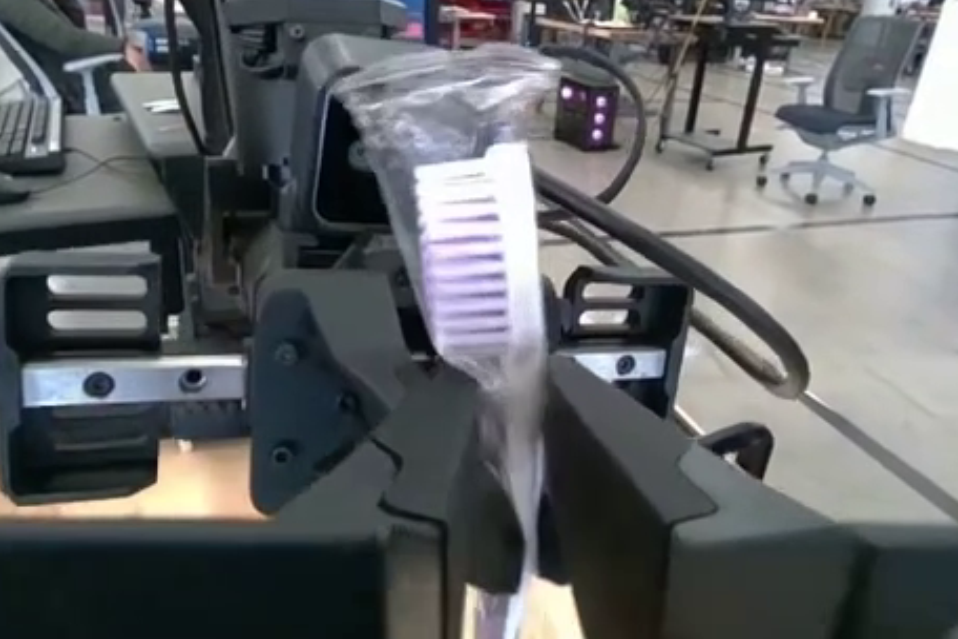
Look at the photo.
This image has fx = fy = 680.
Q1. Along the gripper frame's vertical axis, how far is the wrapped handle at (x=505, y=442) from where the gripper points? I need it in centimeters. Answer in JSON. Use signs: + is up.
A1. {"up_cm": -0.5}

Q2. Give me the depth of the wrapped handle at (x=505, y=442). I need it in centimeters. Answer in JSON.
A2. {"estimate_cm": 10.2}

